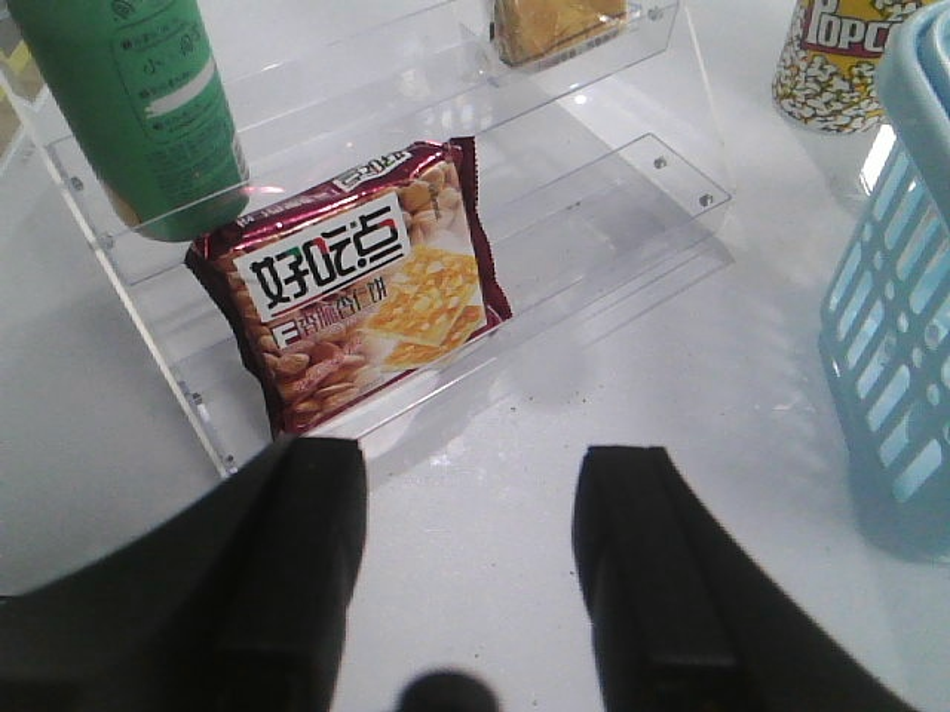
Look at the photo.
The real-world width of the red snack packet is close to 0.137 metres.
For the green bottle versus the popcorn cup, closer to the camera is the green bottle.
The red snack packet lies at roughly 0.353 metres from the camera.
